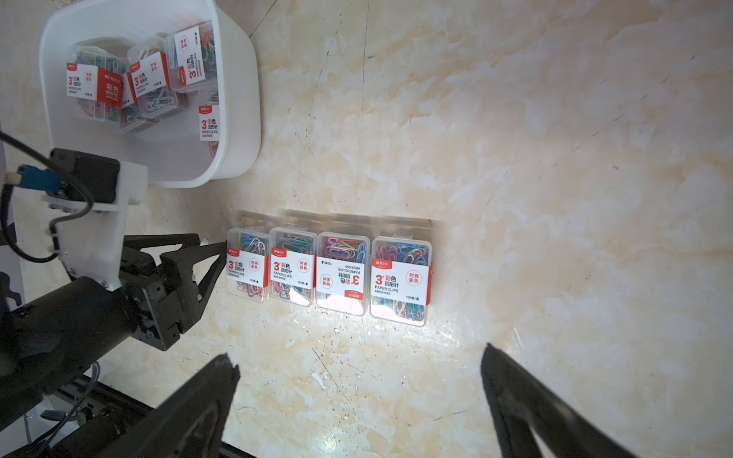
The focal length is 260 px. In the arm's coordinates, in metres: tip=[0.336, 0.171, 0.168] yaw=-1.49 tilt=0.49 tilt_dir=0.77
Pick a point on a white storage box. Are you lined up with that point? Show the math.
White storage box: at (237, 119)
Where the gripper would land: (408, 271)
Error right in the picture ~ -0.148 m
Error up in the picture ~ 0.120 m
Picture right, in the arm's axes = (cos(yaw), sin(yaw)) = (cos(-1.49), sin(-1.49)) = (0.081, -0.997)
Picture up, in the arm's axes = (-sin(yaw), cos(yaw)) = (0.997, 0.081)
Move = error right * picture right + error up * picture up = -0.148 * (0.081, -0.997) + 0.120 * (0.997, 0.081) = (0.108, 0.157) m
New position = tip + move = (0.336, 0.171) + (0.108, 0.157) = (0.444, 0.328) m
Length of the move = sqrt(0.108**2 + 0.157**2) = 0.191 m
Lined up (within 0.02 m)? 0.191 >= 0.02, so no
